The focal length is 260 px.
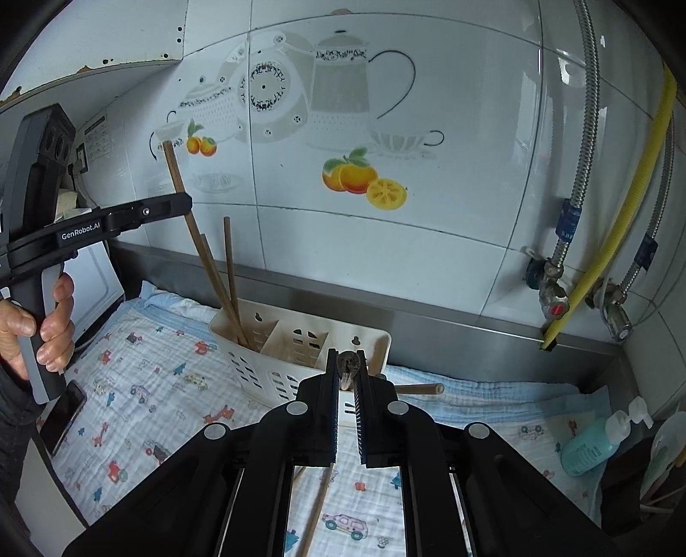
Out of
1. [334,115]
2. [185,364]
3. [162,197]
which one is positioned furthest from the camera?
[185,364]

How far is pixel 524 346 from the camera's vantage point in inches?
12.20

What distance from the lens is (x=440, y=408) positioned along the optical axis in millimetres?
342

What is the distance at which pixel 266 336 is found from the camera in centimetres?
32.4

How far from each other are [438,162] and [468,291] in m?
0.171

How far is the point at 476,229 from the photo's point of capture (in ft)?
0.892

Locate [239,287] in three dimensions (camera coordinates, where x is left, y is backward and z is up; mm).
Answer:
(169, -413, 7)

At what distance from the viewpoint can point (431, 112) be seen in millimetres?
211

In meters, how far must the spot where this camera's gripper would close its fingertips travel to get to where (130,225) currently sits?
0.171

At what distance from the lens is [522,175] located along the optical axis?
8.44 inches

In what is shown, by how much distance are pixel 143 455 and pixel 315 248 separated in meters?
0.408

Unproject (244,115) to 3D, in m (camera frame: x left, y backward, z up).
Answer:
(0.123, -0.263, 0.222)

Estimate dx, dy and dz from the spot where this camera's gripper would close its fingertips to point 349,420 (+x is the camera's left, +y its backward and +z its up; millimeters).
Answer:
(-8, -172, -124)

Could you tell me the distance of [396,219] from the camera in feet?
0.975

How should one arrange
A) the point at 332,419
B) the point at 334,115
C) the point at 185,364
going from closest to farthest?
the point at 332,419 < the point at 334,115 < the point at 185,364

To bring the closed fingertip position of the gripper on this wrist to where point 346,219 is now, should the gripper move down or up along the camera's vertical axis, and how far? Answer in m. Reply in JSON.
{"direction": "up", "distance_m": 0.126}

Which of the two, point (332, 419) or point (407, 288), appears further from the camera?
point (407, 288)

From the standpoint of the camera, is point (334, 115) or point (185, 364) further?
point (185, 364)

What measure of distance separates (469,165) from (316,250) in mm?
225

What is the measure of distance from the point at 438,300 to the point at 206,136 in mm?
404

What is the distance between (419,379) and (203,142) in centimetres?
48.1

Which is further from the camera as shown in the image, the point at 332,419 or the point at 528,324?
the point at 528,324

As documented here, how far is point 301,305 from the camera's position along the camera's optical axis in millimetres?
394

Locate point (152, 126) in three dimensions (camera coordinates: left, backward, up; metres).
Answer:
(0.322, -0.295, 0.282)

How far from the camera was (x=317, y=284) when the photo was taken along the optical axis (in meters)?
0.386

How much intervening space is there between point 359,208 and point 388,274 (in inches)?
3.82

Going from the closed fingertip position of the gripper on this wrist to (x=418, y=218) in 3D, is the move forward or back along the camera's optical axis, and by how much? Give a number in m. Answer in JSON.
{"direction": "forward", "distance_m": 0.159}
